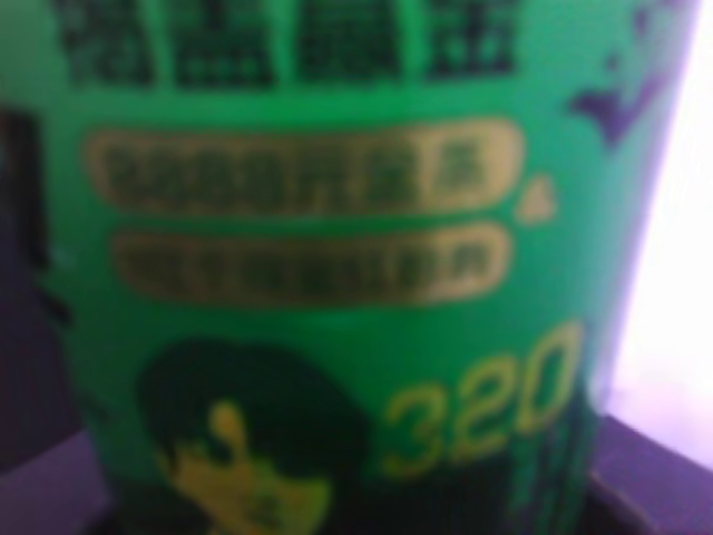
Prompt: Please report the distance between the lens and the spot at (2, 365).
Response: 9.4 inches

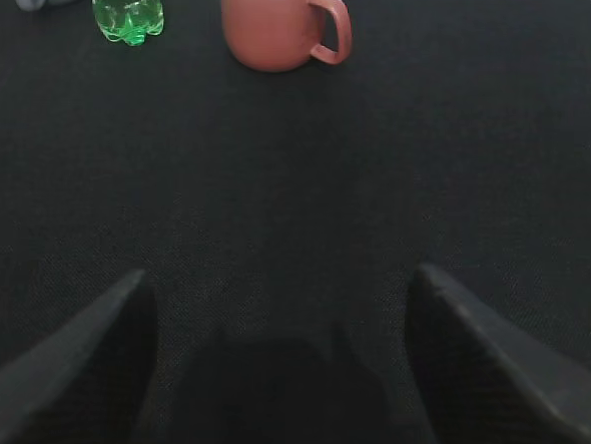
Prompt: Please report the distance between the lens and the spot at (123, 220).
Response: 11.1 inches

